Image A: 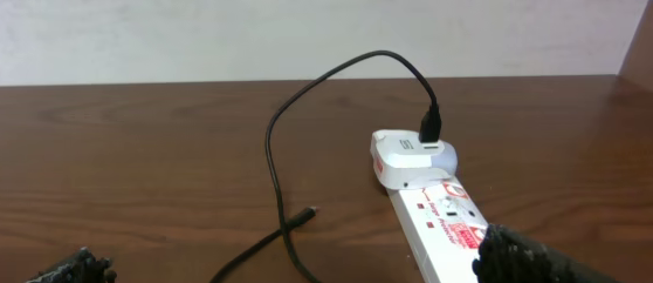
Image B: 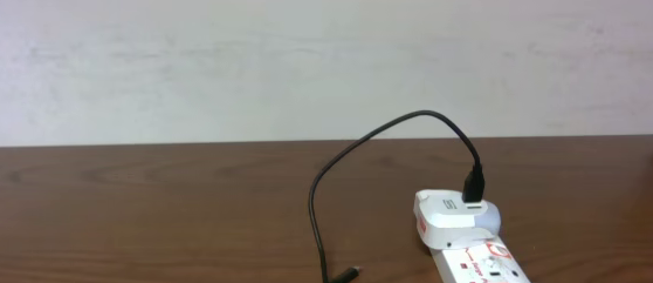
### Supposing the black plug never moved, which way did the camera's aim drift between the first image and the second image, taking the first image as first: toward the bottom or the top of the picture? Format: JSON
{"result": "the top"}

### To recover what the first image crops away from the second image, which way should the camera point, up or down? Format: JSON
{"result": "up"}

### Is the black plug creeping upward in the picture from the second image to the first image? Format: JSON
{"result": "yes"}

